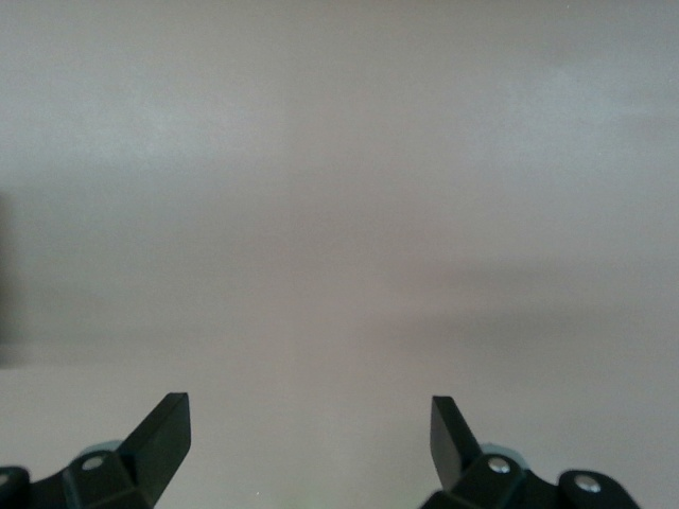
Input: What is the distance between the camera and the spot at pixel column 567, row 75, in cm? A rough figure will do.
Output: It's roughly 54 centimetres from the lens.
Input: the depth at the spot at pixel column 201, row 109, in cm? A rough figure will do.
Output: That's 53 centimetres.
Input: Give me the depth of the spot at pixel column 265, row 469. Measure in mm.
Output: Around 622 millimetres.
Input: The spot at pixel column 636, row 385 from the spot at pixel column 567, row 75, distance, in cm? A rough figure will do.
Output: Estimated: 46 centimetres.
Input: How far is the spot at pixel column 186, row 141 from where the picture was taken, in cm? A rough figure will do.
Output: Roughly 54 centimetres.
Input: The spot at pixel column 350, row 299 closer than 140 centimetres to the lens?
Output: yes
